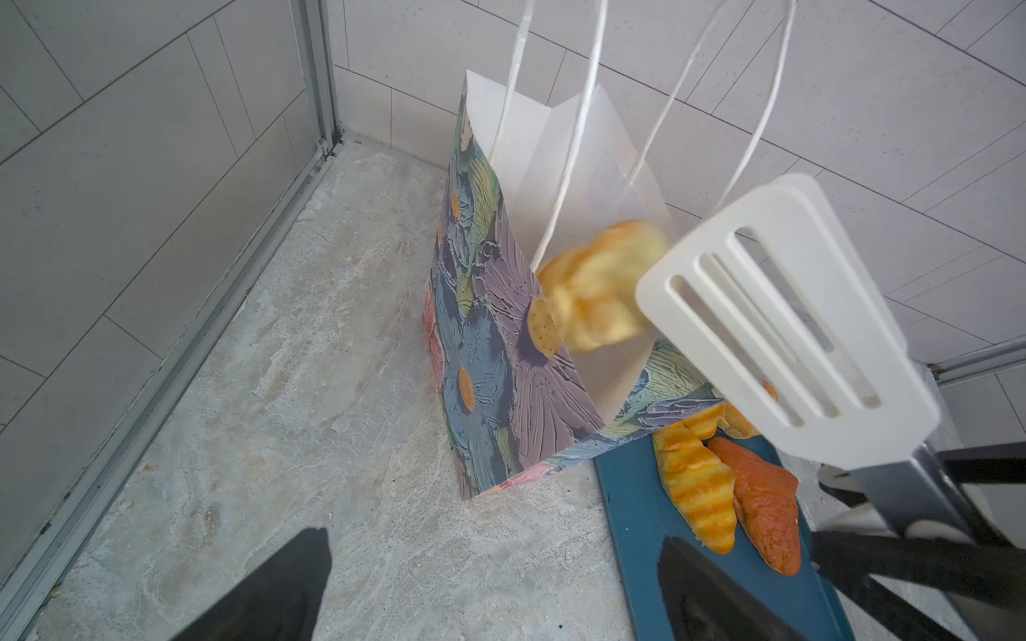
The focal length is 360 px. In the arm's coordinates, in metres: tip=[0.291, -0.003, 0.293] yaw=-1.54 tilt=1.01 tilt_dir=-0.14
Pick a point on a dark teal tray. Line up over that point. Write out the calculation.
Dark teal tray: pixel (646, 519)
Where the gripper would land: (409, 558)
Offset right in the picture ≈ 0.257 m
Offset up in the picture ≈ 0.034 m
Picture right, in the arm's axes = (cos(yaw), sin(yaw)) = (cos(-1.54), sin(-1.54)) = (0.031, -1.000)
Picture up, in the arm's axes = (-sin(yaw), cos(yaw)) = (1.000, 0.031)
Move = offset right × picture right + offset up × picture up = 0.257 × (0.031, -1.000) + 0.034 × (1.000, 0.031) = (0.042, -0.256) m
Goal = tip + move = (0.291, -0.003) + (0.042, -0.256) = (0.333, -0.259) m
Distance to move = √(0.042² + (-0.256)²) = 0.259 m
Lined up to begin with (within 0.02 m)? 0.259 ≥ 0.02, so no
